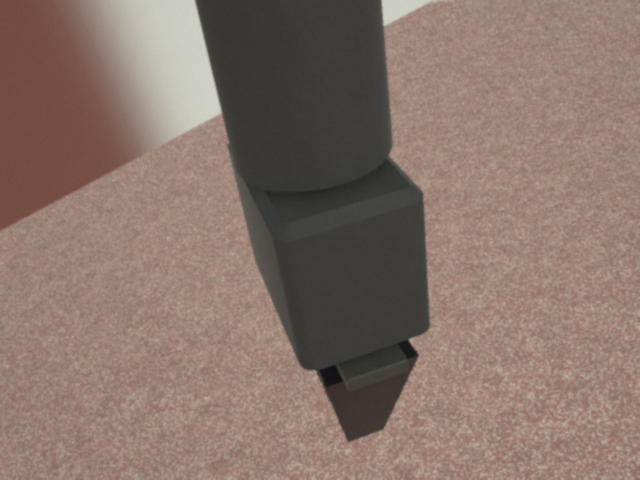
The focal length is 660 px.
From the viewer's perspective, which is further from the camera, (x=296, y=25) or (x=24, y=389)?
(x=24, y=389)

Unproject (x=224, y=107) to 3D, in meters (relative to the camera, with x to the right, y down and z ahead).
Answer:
(-0.028, -0.039, 0.197)

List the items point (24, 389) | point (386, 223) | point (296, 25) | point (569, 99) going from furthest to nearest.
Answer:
point (569, 99), point (24, 389), point (386, 223), point (296, 25)

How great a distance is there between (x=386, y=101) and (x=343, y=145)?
2.2 cm

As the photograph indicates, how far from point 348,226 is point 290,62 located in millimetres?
50

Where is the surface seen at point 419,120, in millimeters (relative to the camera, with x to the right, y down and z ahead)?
(495, -595, 3289)

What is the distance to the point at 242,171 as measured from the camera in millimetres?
207

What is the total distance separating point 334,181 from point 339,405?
0.093 metres

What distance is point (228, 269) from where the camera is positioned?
2.537m

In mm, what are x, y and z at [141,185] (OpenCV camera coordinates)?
(-972, -297, 3598)

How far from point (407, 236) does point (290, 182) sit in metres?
0.040

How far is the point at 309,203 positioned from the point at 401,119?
3.254 m

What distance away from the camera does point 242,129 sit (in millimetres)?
194

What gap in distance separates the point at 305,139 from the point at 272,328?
197.0 centimetres

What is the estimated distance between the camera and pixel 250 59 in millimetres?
177

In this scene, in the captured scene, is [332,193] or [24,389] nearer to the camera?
[332,193]

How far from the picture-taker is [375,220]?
0.642 feet

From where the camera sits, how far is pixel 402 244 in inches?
8.02

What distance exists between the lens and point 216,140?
389.8 centimetres

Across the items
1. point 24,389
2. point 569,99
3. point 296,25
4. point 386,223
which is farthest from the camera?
point 569,99

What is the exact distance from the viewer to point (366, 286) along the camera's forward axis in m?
0.208

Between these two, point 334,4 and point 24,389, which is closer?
point 334,4

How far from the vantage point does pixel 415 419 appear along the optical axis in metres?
1.633
